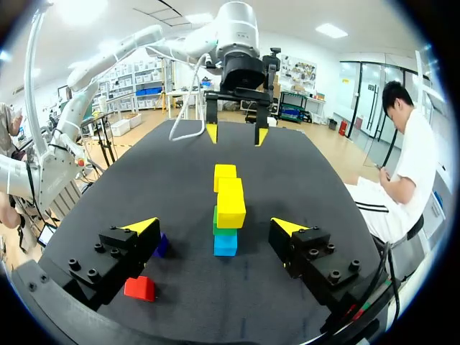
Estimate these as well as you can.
(1) Suppose the rigid-looking red cube at [139, 284] and the yellow cube at [231, 203] switched positions. On which side of the rigid-looking red cube at [139, 284] would the yellow cube at [231, 203] then be, right or left?
A: right
B: left
Solution: B
(2) Putting the rigid-looking red cube at [139, 284] and the yellow cube at [231, 203] in a lunchbox without changing their sideways order in the image, on which side does the yellow cube at [231, 203] end up: left or right?
A: right
B: left
Solution: A
(3) If the photo were read like a map with north at the top, which of the yellow cube at [231, 203] or the rigid-looking red cube at [139, 284] would be further south?
A: the rigid-looking red cube
B: the yellow cube
Solution: A
